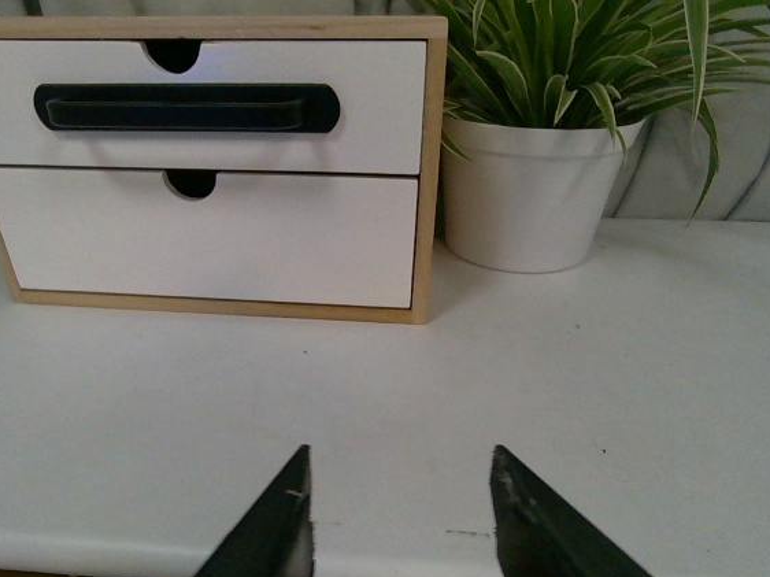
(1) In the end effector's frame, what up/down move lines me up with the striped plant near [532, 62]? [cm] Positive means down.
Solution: -4.1
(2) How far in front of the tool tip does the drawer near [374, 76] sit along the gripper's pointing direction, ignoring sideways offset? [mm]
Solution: 293
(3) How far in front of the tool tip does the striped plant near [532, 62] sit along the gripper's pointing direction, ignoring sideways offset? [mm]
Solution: 418
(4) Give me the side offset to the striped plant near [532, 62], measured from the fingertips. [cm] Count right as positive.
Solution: +14.2
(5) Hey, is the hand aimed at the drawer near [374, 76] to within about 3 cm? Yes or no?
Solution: no
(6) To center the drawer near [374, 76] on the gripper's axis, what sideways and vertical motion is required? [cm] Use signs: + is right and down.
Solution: [+0.9, -4.1]
